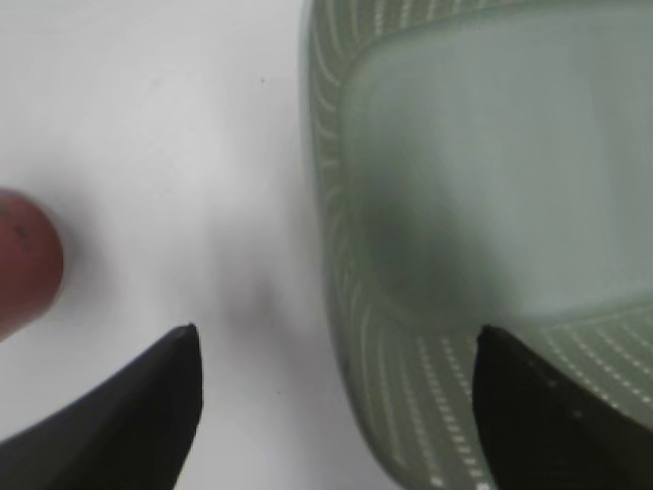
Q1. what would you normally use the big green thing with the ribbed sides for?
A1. it looks like a basket or tray, which is normally used for holding or carrying things.

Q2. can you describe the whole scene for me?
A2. a green basket or tray with ribbed, dotted sides sits on a pale surface, taking up much of the right side of the view. part of a rounded reddish object shows at the left edge. two dark gripper fingers poke in from the bottom, and the picture is a bit blurry.

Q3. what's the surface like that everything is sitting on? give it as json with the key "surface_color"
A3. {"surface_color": "white"}

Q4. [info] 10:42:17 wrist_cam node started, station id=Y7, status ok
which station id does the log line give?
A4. the station id in the log is Y7.

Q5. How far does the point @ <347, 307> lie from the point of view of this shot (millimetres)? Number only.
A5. 205

